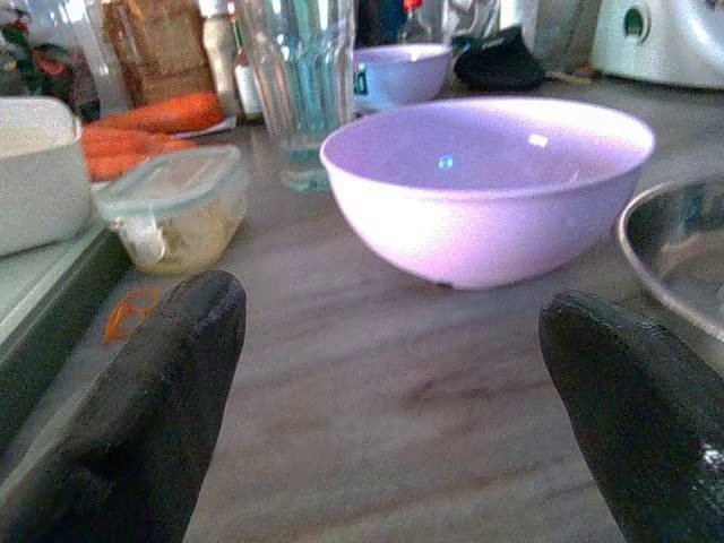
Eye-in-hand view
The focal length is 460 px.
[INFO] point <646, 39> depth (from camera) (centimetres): 48.8
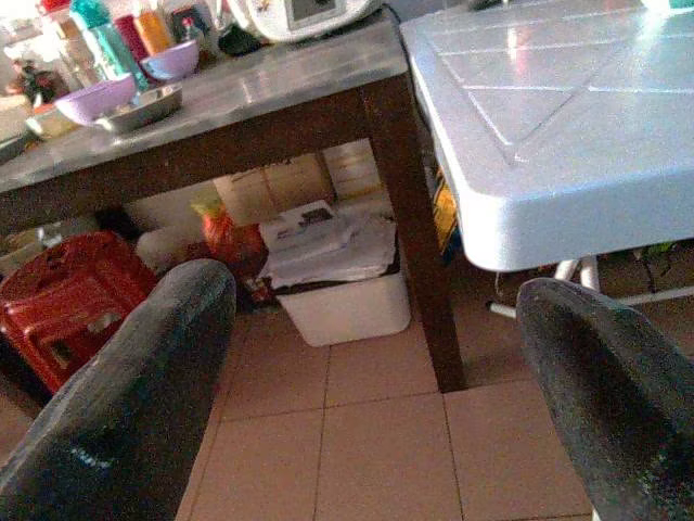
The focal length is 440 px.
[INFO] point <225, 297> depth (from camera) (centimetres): 9.5
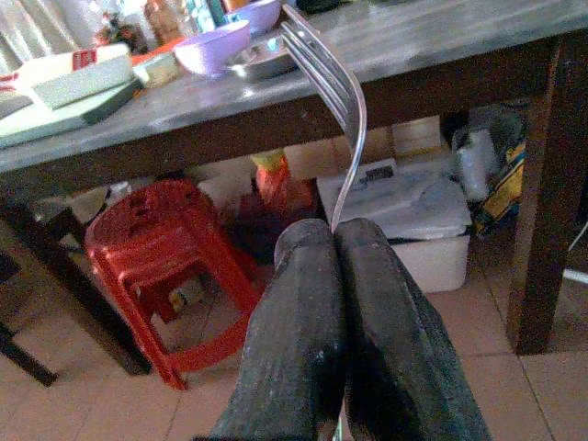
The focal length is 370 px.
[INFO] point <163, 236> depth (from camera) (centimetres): 79.2
